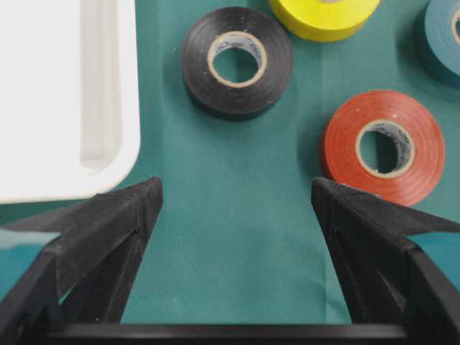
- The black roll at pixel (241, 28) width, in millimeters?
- roughly 70 mm
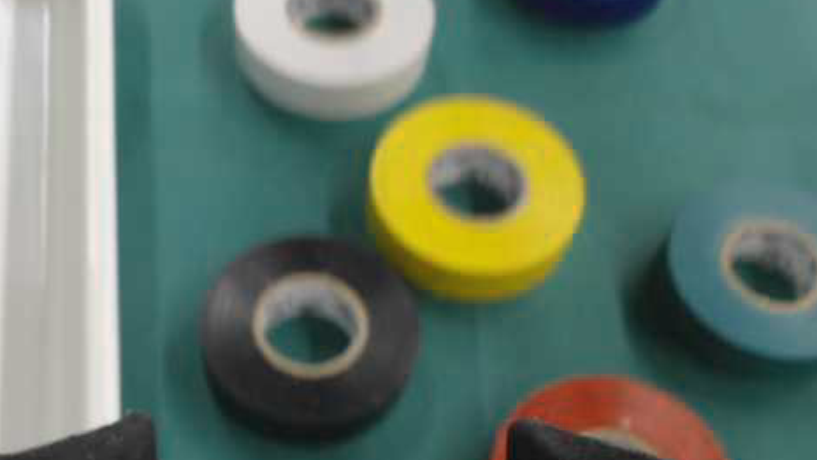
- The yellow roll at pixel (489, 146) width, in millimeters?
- roughly 74 mm
